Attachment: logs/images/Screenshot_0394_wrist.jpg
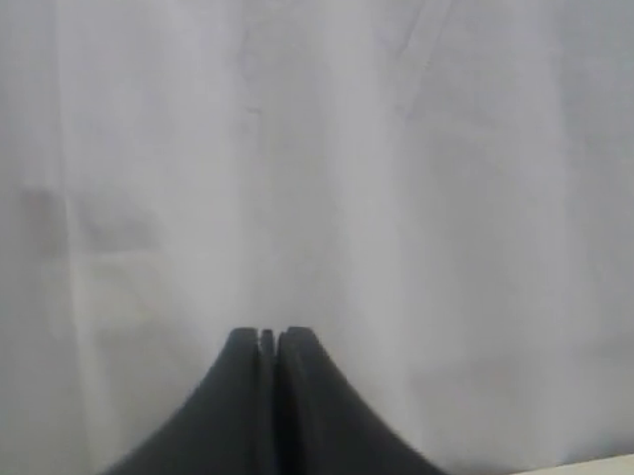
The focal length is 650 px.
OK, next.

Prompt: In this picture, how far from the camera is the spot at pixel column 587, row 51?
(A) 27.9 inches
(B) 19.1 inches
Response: (A) 27.9 inches

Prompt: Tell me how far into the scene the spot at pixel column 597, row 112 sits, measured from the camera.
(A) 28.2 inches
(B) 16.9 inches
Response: (A) 28.2 inches

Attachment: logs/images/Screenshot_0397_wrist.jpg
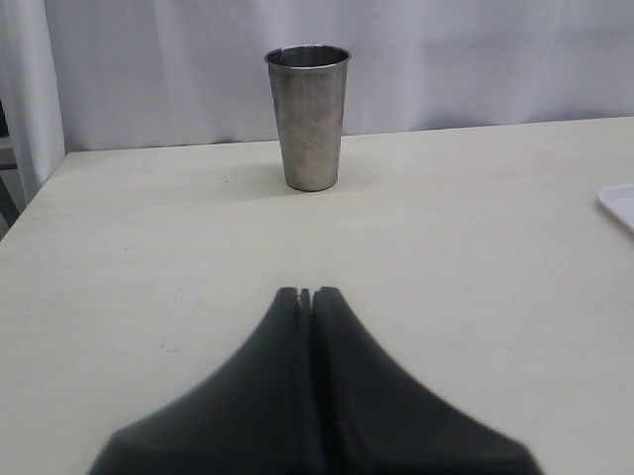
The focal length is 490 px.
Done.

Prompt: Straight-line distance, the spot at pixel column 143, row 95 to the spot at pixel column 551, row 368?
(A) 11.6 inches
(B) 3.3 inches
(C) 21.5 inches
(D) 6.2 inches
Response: (C) 21.5 inches

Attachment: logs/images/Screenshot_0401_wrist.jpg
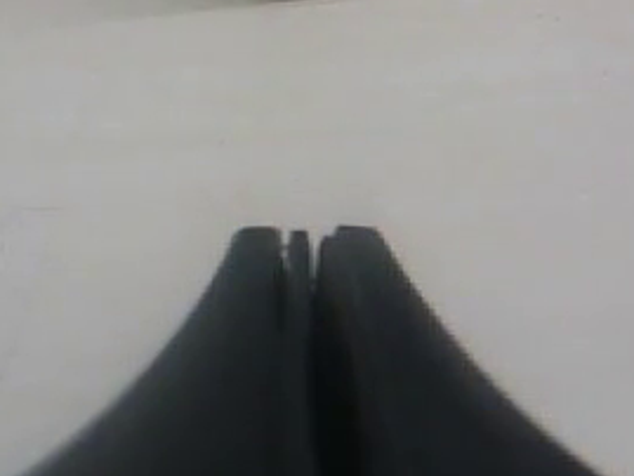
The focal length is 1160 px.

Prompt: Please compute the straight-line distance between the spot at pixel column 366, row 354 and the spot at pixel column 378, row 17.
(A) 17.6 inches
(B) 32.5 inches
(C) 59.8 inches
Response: (A) 17.6 inches

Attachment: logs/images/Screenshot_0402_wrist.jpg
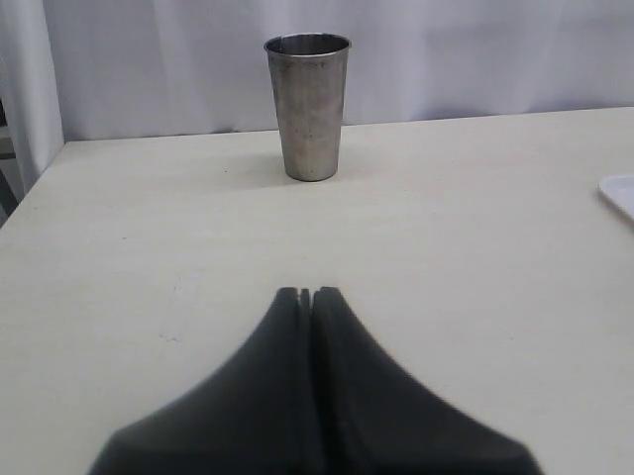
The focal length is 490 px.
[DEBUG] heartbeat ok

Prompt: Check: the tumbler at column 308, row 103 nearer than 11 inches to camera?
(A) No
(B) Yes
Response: (A) No

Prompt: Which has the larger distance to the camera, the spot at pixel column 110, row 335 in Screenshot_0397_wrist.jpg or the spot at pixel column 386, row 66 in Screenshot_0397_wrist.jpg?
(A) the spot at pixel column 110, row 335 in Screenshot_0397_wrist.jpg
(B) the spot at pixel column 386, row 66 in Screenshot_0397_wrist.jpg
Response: (B) the spot at pixel column 386, row 66 in Screenshot_0397_wrist.jpg

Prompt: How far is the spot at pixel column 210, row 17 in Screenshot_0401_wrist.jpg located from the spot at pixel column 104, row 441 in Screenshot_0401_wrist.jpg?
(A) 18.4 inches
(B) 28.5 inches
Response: (A) 18.4 inches

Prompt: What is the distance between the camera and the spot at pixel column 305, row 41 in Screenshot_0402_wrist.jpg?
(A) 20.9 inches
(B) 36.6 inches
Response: (A) 20.9 inches

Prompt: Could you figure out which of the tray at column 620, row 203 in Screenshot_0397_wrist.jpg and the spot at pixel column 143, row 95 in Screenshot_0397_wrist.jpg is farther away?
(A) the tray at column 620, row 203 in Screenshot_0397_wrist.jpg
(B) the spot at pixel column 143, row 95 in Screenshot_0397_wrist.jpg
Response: (B) the spot at pixel column 143, row 95 in Screenshot_0397_wrist.jpg

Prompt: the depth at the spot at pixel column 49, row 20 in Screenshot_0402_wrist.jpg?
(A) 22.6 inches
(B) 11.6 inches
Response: (A) 22.6 inches

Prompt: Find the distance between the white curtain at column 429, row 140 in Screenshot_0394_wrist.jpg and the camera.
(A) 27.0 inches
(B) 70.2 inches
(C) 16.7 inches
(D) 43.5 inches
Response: (A) 27.0 inches

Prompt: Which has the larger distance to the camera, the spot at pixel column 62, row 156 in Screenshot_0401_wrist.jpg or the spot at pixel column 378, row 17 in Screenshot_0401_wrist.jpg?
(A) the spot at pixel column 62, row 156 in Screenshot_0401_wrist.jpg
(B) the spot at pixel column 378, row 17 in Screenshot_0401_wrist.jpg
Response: (B) the spot at pixel column 378, row 17 in Screenshot_0401_wrist.jpg

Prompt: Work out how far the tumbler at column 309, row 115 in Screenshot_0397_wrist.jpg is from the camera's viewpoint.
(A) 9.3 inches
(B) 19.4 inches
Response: (B) 19.4 inches

